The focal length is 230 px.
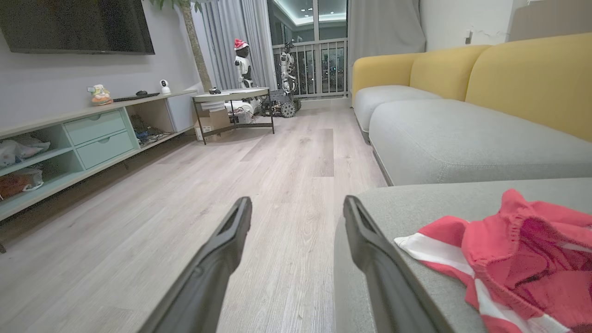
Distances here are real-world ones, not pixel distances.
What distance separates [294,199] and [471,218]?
0.884m

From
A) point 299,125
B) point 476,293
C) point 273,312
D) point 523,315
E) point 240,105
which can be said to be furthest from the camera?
point 240,105

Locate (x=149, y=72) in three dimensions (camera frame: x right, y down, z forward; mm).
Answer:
(-1475, -953, 2306)

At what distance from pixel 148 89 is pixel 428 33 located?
3247mm

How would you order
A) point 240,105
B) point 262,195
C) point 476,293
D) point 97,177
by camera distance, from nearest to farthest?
point 476,293
point 262,195
point 97,177
point 240,105

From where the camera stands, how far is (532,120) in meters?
0.976

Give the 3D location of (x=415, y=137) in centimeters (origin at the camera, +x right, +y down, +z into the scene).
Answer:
(45.5, -11.3, 88.1)

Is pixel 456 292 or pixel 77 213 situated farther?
pixel 77 213

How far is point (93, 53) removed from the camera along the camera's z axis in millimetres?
1706

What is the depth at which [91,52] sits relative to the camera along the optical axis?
1685mm

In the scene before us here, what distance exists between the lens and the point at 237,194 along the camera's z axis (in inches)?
51.60

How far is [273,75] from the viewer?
146.40 inches

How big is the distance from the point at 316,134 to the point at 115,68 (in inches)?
73.58

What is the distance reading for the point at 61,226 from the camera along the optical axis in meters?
1.185

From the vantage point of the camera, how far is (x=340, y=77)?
12.475 ft

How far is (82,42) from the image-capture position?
1613mm

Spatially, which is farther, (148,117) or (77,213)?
(148,117)

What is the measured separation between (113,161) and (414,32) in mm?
3585

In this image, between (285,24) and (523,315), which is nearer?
(523,315)

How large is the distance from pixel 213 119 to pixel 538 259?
2.488 metres

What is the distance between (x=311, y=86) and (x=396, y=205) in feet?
12.430

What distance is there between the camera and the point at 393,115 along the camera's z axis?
123.9 centimetres

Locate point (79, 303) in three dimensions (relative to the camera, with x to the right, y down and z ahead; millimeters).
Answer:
(-705, 443, 728)
